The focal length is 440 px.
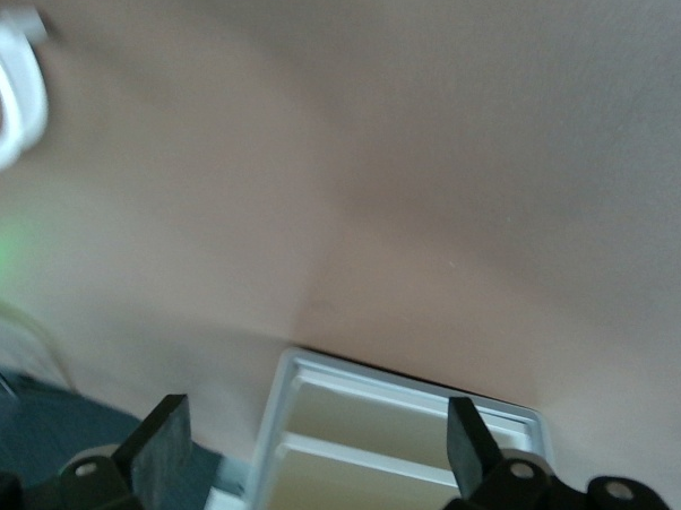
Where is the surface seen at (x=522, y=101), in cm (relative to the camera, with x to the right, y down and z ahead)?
(9.3, -7.9, 22.2)

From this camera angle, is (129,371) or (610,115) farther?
(129,371)

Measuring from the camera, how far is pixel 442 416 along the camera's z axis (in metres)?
0.463

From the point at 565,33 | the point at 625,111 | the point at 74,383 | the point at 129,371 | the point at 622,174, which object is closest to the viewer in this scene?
the point at 565,33

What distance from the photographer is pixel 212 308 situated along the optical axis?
0.424 m

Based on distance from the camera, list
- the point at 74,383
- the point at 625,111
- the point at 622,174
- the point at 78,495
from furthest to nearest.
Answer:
the point at 74,383, the point at 622,174, the point at 625,111, the point at 78,495

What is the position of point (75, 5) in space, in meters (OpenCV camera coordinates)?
(-0.137, -0.129, 0.226)

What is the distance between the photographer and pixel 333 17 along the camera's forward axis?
20.9cm

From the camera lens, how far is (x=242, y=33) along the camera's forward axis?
0.222 meters

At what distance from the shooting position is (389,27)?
0.207m

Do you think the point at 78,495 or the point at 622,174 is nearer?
the point at 78,495

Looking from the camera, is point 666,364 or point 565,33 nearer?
point 565,33

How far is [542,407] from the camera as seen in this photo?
45.9 centimetres

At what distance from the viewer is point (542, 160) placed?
244 millimetres

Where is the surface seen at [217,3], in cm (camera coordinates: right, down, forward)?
(-6.0, -12.3, 21.3)

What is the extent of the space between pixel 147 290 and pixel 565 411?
1.447ft

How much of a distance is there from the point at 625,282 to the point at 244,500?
0.332 m

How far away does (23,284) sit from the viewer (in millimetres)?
454

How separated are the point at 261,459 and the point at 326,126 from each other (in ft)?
0.911

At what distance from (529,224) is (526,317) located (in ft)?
0.338

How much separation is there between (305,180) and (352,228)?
1.97 inches

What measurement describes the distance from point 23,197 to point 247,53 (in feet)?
0.799

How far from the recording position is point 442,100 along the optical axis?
0.751 ft
